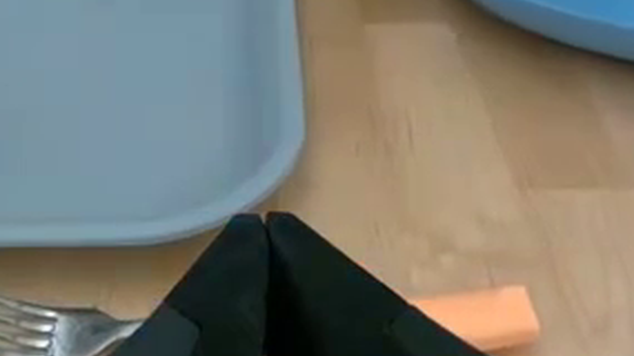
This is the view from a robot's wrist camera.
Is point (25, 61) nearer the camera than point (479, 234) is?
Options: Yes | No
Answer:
No
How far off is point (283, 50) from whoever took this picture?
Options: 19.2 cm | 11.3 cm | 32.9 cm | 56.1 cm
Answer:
32.9 cm
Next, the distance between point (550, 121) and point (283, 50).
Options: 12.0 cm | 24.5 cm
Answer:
12.0 cm
